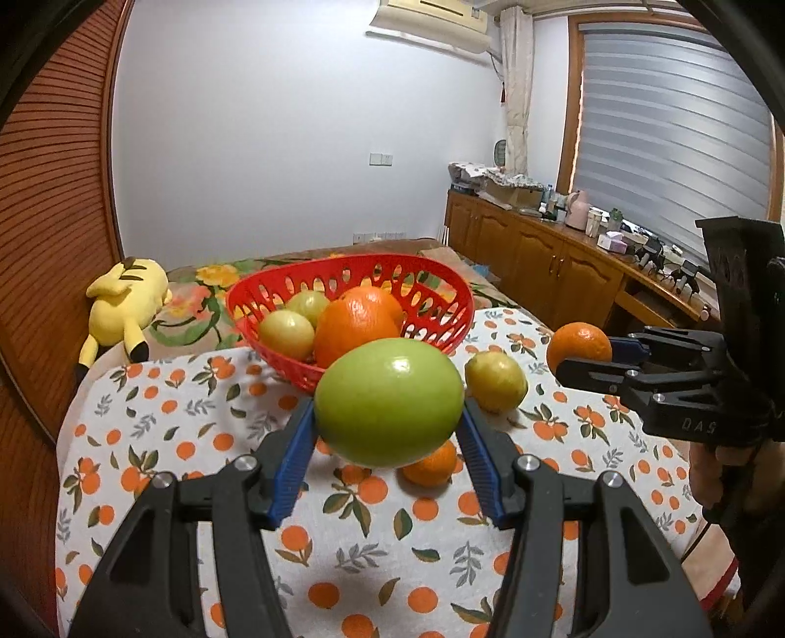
- Would the green apple seen at column 388, row 402 go between two walls 0.09 m apart? Return a boolean.
- True
- Measure the straight-line distance from the green apple seen at column 388, row 402 to the red basket seen at column 350, row 269.
- 0.330 m
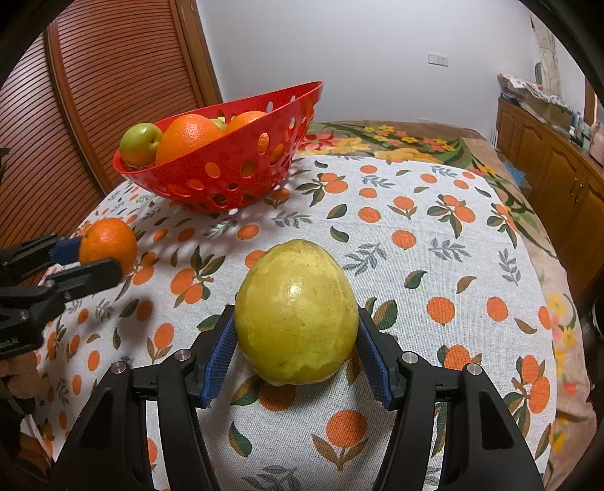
- Would the large yellow-green fruit go between two walls 0.026 m apart? Return a boolean.
- False
- Measure the straight-line distance from the floral blanket seen at column 391, row 142 to the bigger orange seen at column 189, row 132.
- 1.018 m
